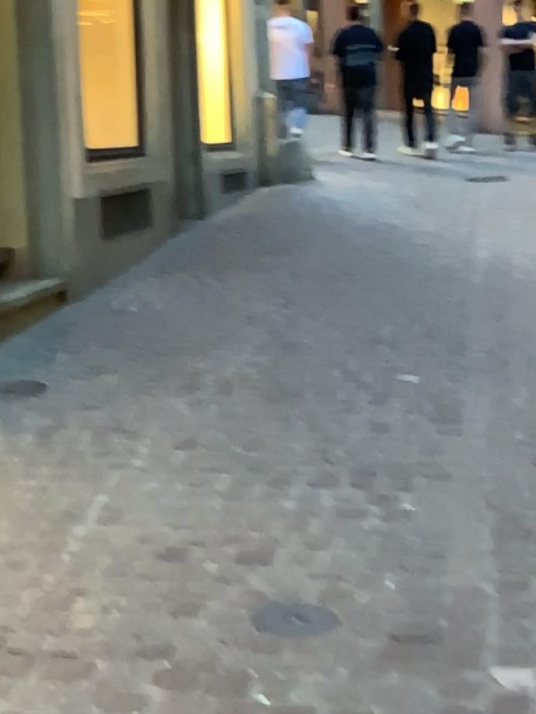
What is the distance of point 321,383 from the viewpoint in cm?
489

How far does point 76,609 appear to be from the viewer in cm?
296

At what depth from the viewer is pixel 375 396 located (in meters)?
4.70

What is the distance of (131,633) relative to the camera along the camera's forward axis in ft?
9.28

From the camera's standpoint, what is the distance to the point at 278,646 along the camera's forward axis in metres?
2.76

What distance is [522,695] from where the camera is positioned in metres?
2.53

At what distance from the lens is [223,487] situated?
12.4ft
